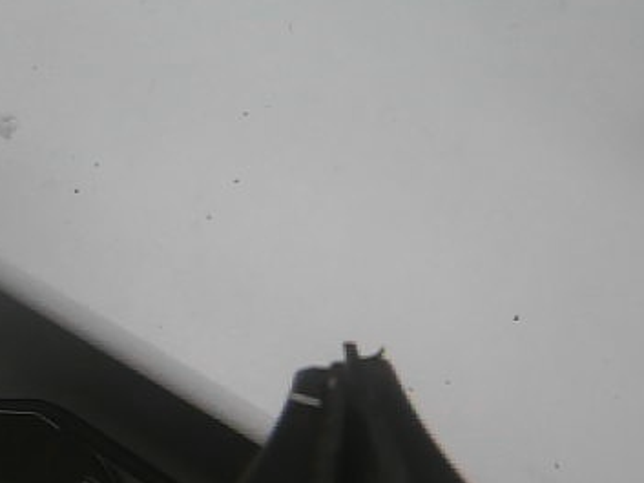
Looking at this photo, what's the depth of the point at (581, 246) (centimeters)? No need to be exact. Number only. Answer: 34
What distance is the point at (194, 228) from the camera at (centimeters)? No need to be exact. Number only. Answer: 35
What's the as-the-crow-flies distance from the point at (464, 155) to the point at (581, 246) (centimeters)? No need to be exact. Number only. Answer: 6
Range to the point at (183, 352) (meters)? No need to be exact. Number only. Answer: 0.33
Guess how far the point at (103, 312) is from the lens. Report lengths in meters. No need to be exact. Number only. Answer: 0.34
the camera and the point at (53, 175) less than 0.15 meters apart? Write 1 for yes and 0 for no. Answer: 0
